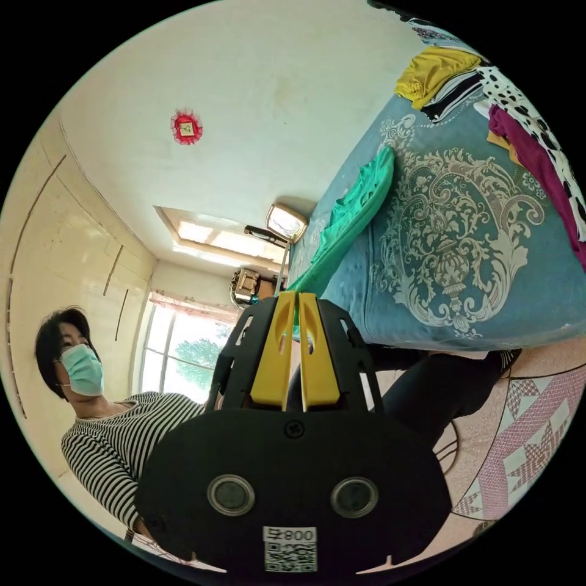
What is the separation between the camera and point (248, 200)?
5.103 ft

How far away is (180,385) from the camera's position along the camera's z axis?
3555mm

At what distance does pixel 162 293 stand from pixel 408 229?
15.751 feet

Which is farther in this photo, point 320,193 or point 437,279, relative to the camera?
point 320,193

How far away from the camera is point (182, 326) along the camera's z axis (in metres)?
3.839

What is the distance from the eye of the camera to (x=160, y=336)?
367.1 cm

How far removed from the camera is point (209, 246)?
289.9 centimetres

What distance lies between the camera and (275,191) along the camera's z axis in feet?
4.576

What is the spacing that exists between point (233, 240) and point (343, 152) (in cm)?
218.4

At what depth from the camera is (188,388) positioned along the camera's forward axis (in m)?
3.582

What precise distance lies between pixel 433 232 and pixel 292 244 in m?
1.776

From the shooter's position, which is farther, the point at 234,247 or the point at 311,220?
the point at 234,247

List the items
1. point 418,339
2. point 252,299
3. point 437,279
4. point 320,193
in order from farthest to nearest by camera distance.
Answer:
point 252,299 → point 320,193 → point 418,339 → point 437,279

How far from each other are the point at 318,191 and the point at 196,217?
5.851 ft

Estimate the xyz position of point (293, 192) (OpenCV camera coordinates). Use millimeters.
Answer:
(-18, -946, 1369)

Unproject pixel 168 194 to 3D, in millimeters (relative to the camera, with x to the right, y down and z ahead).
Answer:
(-1504, -1231, 1480)

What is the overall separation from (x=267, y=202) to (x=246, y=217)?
407 mm

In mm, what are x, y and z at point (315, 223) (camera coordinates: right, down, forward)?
(174, -636, 1365)

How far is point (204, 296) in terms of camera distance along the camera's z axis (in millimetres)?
3802

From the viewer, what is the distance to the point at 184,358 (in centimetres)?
371.6

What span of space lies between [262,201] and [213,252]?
185.8 cm

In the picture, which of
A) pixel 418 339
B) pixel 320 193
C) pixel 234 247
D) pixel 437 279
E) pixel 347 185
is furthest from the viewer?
pixel 234 247

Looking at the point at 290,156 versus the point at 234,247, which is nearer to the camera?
the point at 290,156
